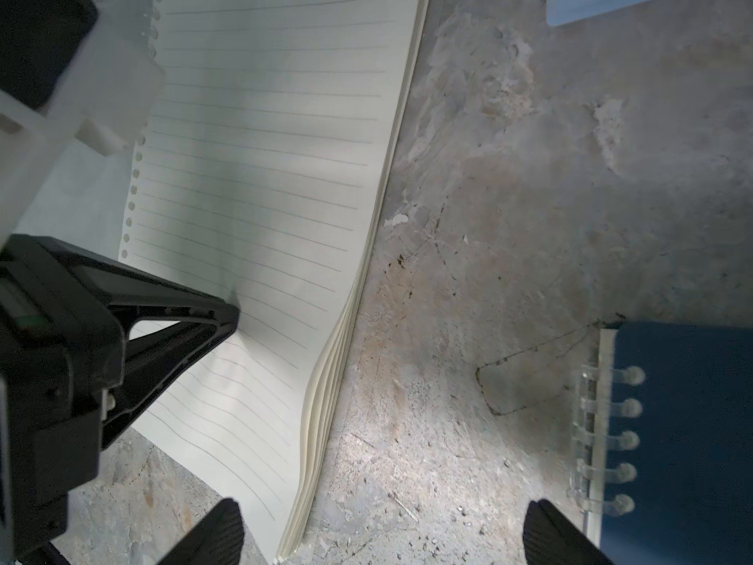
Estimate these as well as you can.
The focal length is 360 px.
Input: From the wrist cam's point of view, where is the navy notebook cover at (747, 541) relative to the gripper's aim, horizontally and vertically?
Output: 11 cm right / 1 cm down
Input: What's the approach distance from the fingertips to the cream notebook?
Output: 14 cm
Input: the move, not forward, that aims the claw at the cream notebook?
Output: 6 cm left / 7 cm up
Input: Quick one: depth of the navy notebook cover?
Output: 10 cm
